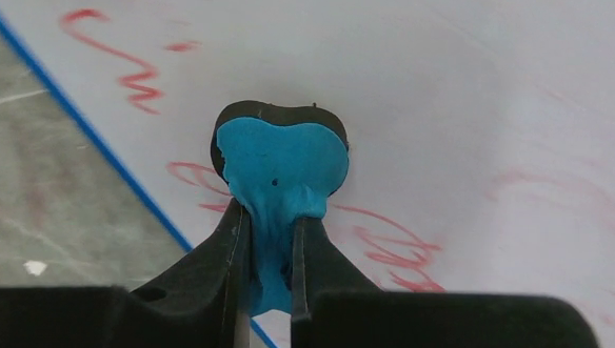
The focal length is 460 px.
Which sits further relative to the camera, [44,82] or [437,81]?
[437,81]

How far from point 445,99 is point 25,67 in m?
0.237

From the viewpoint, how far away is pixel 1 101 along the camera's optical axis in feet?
0.718

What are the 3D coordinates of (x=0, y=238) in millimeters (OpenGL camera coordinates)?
(-159, -33, -232)

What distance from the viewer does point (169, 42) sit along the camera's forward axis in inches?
9.26

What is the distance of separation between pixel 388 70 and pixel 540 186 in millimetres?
145

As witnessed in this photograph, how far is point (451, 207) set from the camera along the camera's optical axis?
1.005ft

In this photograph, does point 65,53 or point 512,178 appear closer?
point 65,53

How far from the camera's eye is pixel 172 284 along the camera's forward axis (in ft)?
0.272

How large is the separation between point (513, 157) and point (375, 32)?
13.1 centimetres

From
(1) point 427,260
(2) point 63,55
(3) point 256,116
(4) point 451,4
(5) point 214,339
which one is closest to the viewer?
(5) point 214,339

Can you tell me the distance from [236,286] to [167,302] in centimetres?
1.8

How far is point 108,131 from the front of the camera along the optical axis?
0.236 metres

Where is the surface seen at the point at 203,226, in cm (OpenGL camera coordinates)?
(-5.9, -3.0, -26.1)

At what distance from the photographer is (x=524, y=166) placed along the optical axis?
1.039 ft

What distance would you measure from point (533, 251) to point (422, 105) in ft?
0.470

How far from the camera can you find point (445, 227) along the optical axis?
309 mm

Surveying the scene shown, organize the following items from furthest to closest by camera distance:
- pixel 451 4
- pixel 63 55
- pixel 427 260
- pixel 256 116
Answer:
pixel 427 260 → pixel 451 4 → pixel 63 55 → pixel 256 116

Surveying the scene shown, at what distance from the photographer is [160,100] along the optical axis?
0.240 meters

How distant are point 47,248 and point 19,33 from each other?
0.365 feet

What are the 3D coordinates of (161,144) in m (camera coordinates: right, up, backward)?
(-0.079, 0.016, -0.245)

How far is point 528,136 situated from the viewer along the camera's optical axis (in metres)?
0.313

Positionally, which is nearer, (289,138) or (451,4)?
(289,138)
